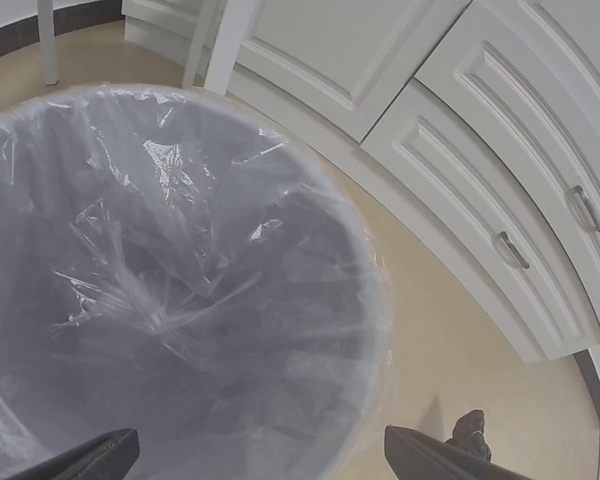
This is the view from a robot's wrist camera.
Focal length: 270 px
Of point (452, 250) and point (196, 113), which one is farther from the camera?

point (452, 250)

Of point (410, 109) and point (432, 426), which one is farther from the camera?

point (410, 109)

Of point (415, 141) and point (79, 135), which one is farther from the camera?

point (415, 141)

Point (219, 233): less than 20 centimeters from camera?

yes

